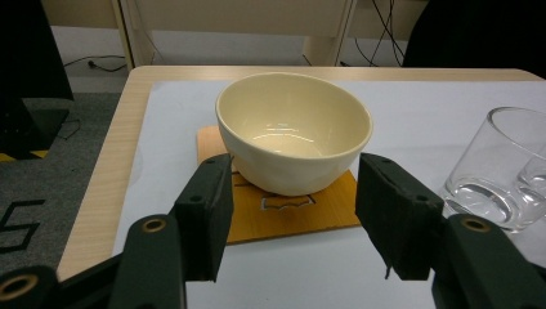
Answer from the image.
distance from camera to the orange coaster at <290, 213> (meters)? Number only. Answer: 0.221
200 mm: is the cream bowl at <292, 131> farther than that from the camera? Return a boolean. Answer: True
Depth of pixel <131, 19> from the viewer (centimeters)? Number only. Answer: 139.8
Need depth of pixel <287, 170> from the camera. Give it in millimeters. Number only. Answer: 182
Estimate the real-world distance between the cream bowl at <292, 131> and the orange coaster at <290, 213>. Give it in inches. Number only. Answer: 3.5
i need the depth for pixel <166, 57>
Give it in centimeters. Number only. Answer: 199.0
